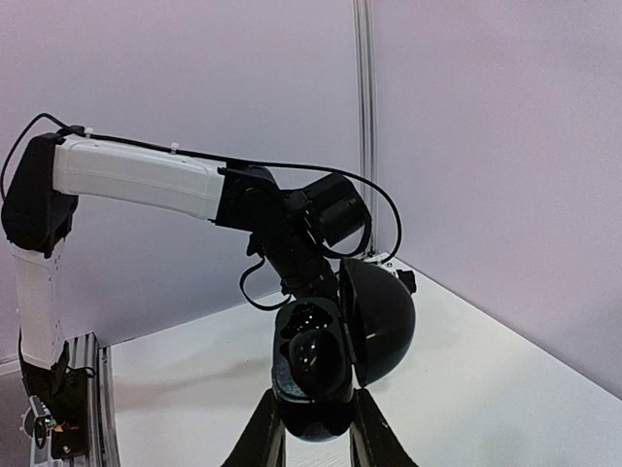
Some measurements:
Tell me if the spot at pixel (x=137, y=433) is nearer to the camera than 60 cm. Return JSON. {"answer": true}
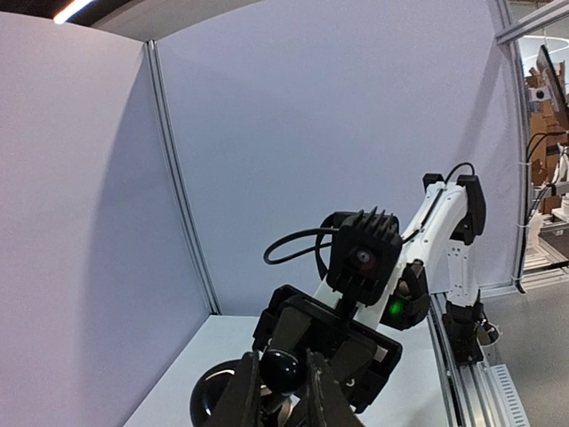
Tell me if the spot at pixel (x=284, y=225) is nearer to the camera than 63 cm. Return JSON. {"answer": false}
